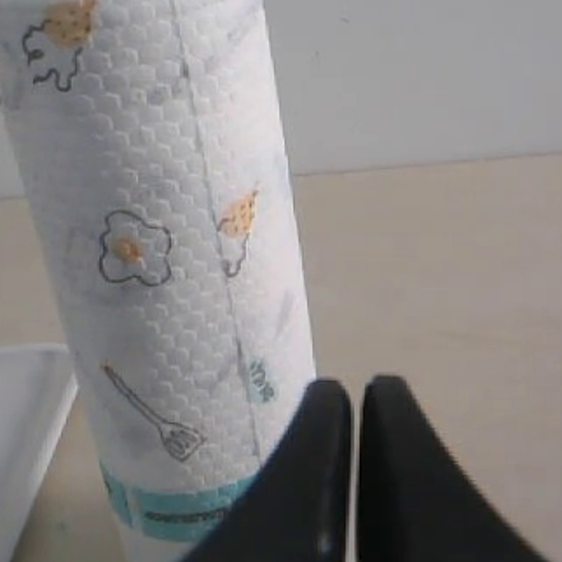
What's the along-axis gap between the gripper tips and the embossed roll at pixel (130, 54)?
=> Roughly 121 mm ahead of the tips.
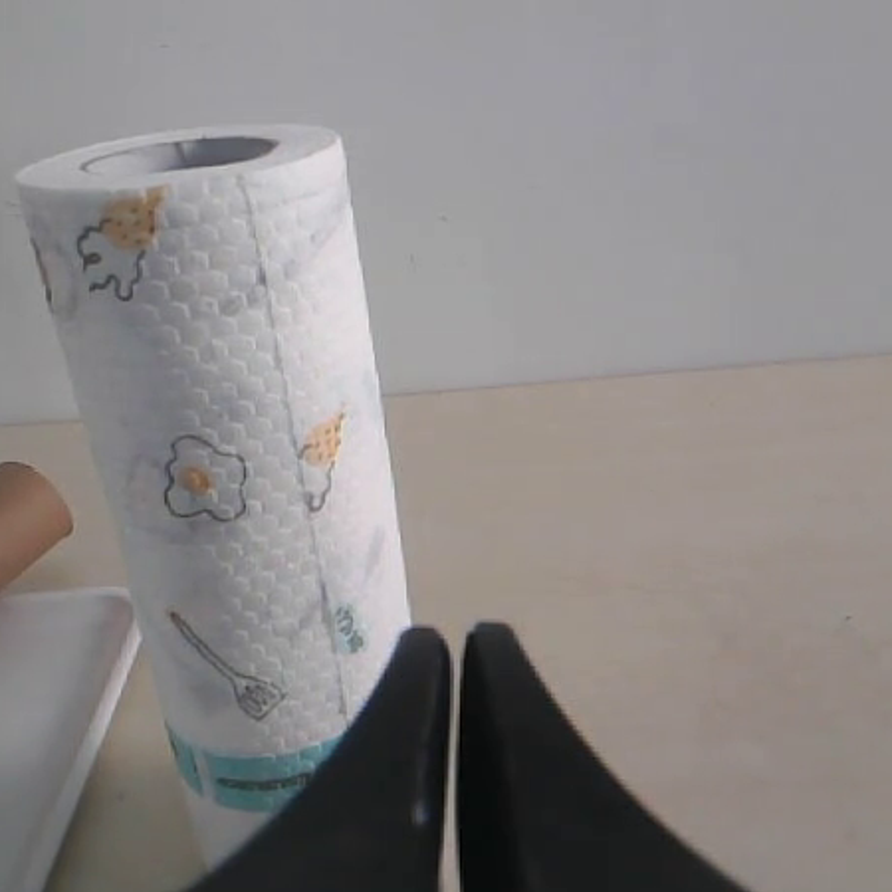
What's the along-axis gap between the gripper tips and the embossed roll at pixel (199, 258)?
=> Roughly 121 mm ahead of the tips.
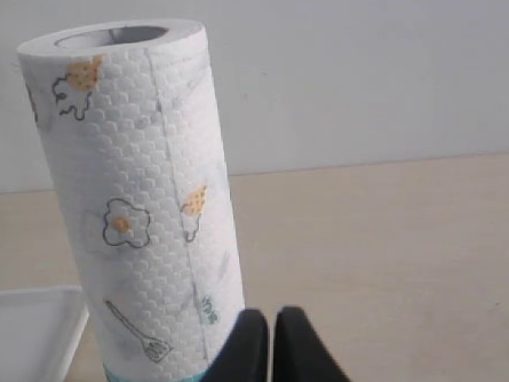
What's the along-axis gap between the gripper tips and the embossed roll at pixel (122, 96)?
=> Roughly 121 mm ahead of the tips.
